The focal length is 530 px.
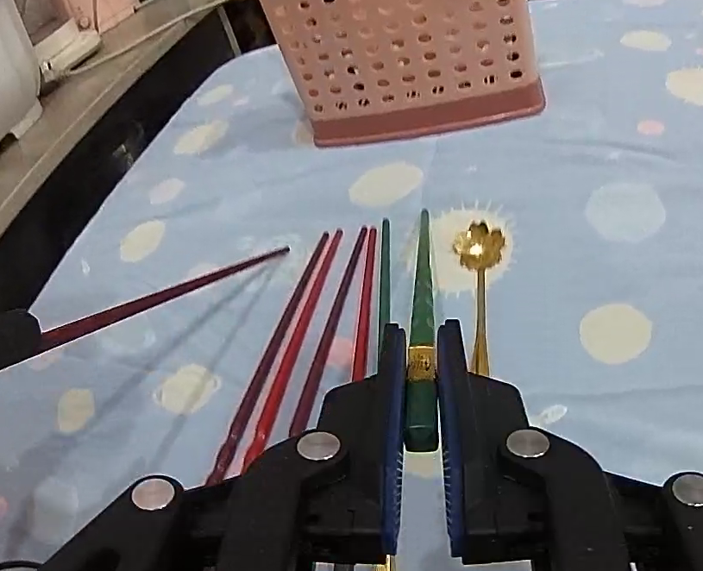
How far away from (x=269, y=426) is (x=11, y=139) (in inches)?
20.40

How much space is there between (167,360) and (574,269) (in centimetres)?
24.4

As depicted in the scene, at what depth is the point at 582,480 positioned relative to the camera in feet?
0.212

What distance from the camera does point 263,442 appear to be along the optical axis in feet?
0.849

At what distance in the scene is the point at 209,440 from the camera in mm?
271

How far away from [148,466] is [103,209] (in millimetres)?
296

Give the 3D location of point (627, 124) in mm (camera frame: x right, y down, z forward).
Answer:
(188, -107, 320)

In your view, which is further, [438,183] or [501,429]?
[438,183]

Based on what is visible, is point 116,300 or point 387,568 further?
point 116,300

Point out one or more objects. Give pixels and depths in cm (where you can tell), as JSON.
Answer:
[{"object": "green chopstick", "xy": [422, 286]}, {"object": "pink perforated holder", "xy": [411, 45], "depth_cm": 33.6}, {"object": "gold flower spoon", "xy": [480, 252], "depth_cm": 28.9}]

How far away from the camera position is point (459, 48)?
1.101 feet

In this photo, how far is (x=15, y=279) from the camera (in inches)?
29.58

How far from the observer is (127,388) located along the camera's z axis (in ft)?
1.029

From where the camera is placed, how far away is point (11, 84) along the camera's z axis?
47.6 cm

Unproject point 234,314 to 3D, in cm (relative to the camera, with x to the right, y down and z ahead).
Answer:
(-7.3, 1.9, 32.7)

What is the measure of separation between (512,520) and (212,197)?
0.395m

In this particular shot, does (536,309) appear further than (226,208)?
No

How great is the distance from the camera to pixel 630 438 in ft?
0.651
